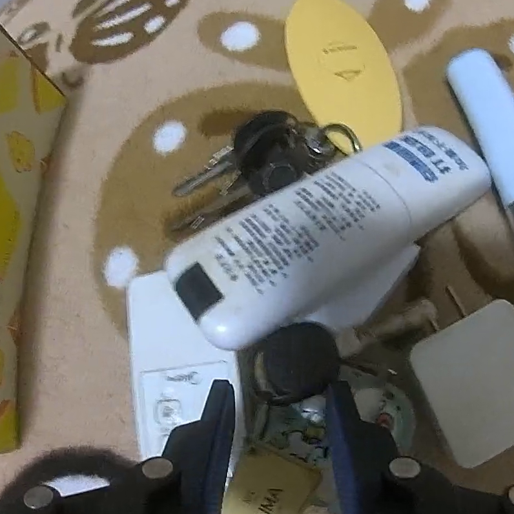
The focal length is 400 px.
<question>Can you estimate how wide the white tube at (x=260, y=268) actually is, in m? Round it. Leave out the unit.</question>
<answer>0.04</answer>
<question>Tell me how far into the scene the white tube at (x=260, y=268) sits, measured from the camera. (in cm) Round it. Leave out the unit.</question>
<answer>12</answer>
